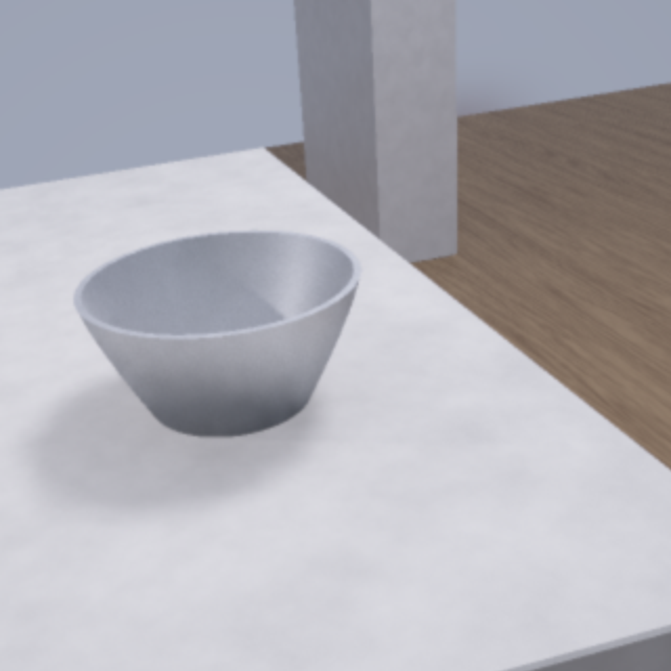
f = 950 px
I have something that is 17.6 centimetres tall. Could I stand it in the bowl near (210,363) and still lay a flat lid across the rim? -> Nope
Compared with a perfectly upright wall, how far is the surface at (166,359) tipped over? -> 20°
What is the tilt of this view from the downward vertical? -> 65°
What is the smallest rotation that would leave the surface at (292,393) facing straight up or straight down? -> 63°
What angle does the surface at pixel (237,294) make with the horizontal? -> 66°
